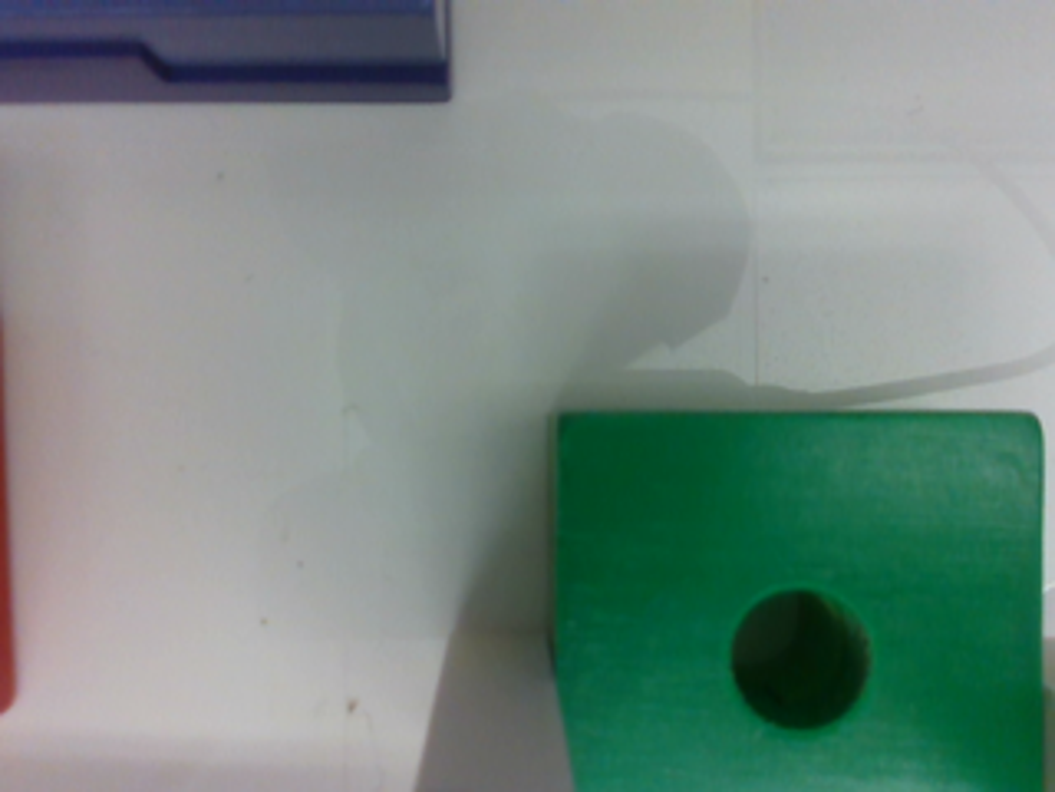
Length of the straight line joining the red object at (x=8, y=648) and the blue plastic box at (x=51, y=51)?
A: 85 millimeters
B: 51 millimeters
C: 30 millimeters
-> A
